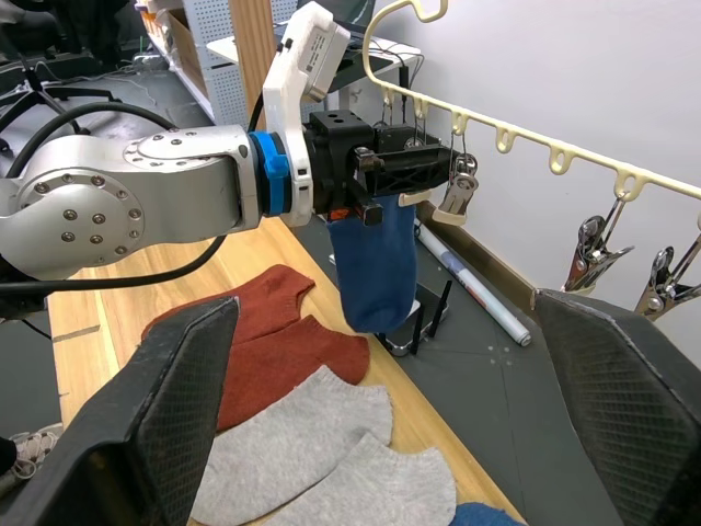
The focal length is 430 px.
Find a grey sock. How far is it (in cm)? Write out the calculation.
Pixel: (283, 449)
Opposite edges: (264, 410), (308, 487)
Apparent span = √((308 − 264)² + (487 − 410)²) = 89 px
True span ≈ 8.1 cm
Depth = focal length × true span / apparent span = 430 × 8.1 / 89 = 39.1 cm
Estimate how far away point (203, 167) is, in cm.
22.1
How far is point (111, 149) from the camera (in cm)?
21.5
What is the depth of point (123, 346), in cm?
45.0
